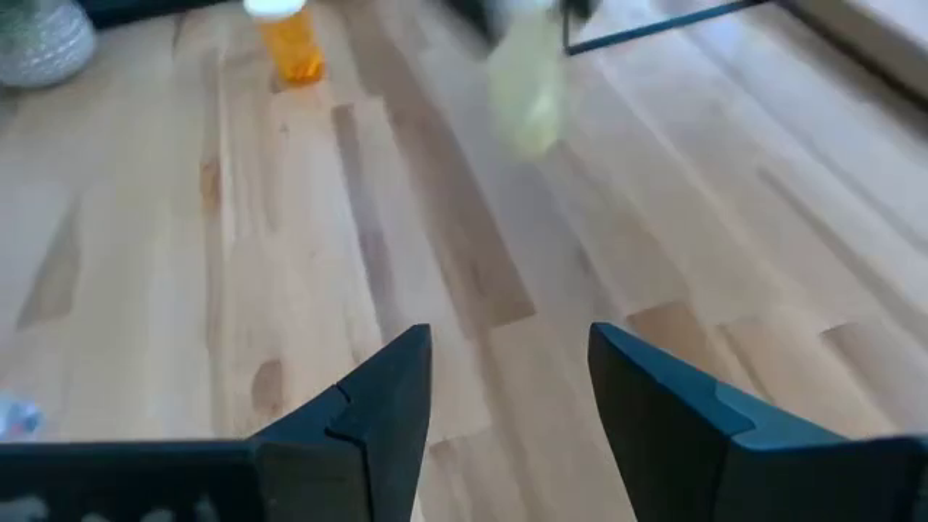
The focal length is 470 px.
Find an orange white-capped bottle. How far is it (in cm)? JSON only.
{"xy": [297, 52], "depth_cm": 37.8}
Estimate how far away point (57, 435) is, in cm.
24.5
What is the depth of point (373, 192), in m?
0.326
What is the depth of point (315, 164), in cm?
34.4
